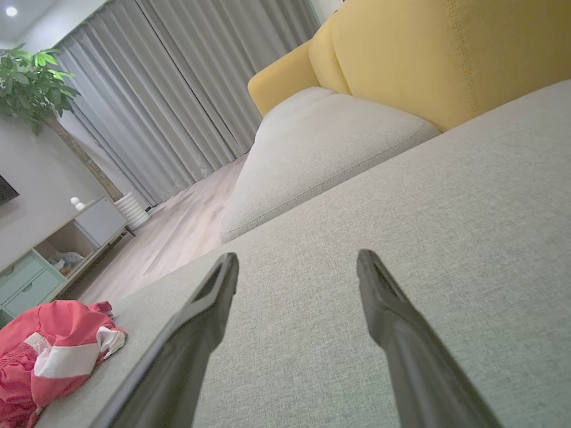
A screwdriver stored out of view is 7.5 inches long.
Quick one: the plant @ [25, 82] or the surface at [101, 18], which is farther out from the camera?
the surface at [101, 18]
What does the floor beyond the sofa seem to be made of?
It seems to be made of wood or wood-look planks.
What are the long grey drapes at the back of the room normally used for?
They are normally used to cover a window and block out light.
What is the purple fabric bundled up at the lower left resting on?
The fabric is red and white, not purple; it's on the grey cushion.
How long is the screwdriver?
7.5 inches
